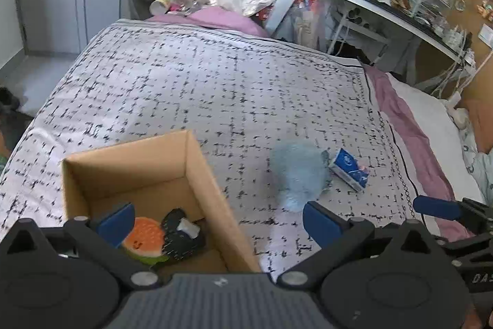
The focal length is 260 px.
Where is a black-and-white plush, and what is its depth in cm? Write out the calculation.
Pixel: (181, 236)
Edges: (161, 221), (196, 254)
Size in pixels = √((196 - 161)² + (254 - 221)²) = 48 px
Actual size ≈ 5.4 cm
Distance from the camera = focal length × actual size / size in pixels = 260 × 5.4 / 48 = 29.2 cm
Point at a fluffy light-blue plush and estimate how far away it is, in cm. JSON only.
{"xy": [298, 177], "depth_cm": 30.6}
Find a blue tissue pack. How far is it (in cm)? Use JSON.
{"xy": [350, 169], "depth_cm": 38.3}
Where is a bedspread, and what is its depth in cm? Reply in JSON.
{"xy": [222, 77], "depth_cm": 54.2}
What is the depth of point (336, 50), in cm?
112.2
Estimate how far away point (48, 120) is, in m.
0.37
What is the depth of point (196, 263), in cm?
27.8
